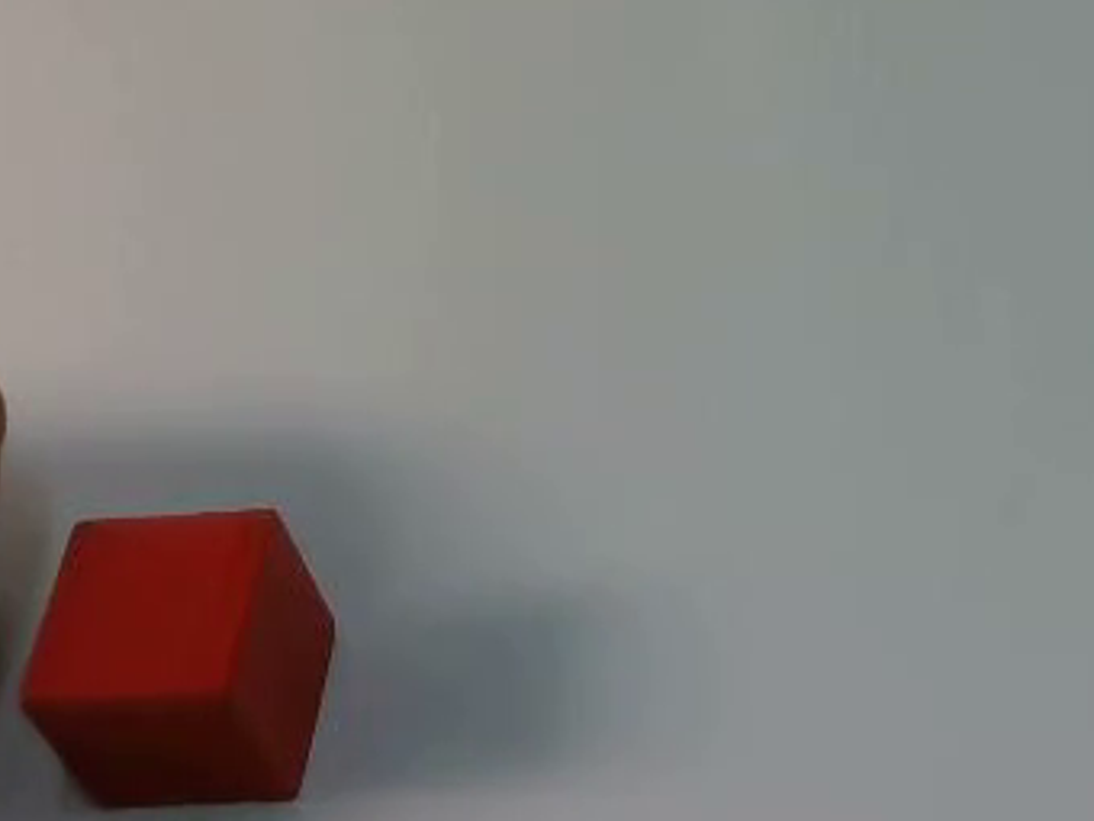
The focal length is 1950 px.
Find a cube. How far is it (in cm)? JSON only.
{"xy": [178, 655], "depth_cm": 43.3}
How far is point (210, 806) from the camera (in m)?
0.461
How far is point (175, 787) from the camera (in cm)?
45.7
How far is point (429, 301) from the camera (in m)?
0.565
